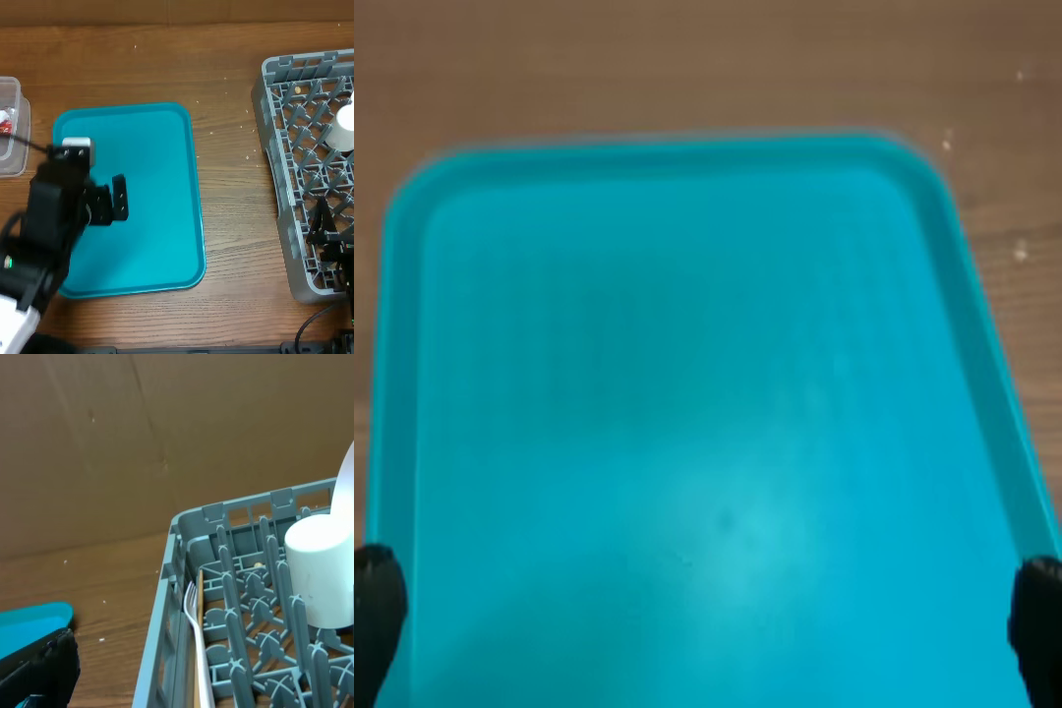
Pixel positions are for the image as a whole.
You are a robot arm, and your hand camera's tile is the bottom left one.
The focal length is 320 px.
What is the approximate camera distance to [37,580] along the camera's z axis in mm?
619

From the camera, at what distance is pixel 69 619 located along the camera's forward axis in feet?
1.50

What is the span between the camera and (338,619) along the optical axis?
0.26 m

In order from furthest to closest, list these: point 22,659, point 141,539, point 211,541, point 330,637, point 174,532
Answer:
point 141,539 → point 211,541 → point 174,532 → point 330,637 → point 22,659

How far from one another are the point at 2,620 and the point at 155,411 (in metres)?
0.40

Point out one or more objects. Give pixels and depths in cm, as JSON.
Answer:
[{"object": "white fork", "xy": [201, 655], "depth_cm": 28.7}, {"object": "small white cup", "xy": [320, 580], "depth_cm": 25.2}]

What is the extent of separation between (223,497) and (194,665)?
1.206ft

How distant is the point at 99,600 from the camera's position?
1.629 ft

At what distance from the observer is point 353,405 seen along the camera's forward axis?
49.3cm

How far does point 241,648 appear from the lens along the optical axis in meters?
0.26

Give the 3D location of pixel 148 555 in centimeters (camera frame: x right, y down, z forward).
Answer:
(-4.9, 4.3, 58.9)

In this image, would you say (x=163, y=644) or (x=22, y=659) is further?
(x=163, y=644)

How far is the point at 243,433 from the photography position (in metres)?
0.55

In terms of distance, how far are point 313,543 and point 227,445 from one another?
1.144 ft

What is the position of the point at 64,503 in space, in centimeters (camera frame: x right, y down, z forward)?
(-21.5, -5.5, 66.3)

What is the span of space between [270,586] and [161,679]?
0.21m

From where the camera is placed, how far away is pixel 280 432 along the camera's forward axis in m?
0.53

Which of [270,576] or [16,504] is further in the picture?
[16,504]
